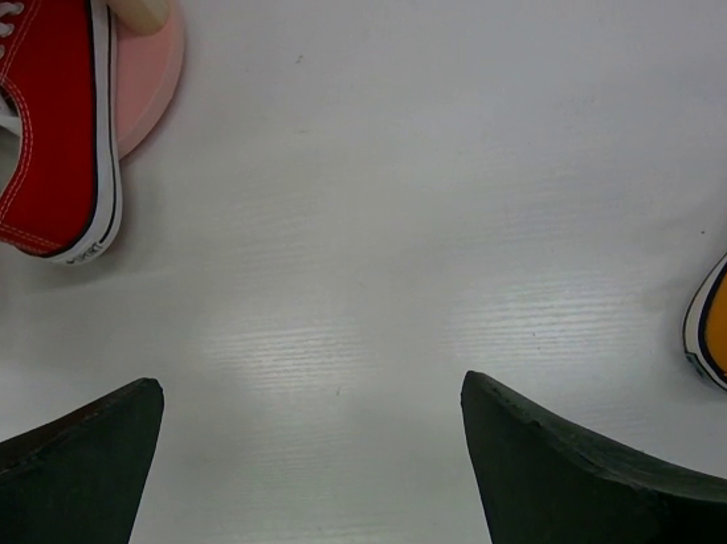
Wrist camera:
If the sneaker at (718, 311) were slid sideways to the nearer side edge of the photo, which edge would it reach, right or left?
right
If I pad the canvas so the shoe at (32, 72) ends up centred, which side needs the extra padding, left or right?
left
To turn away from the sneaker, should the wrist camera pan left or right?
left
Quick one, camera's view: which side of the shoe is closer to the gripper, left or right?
right
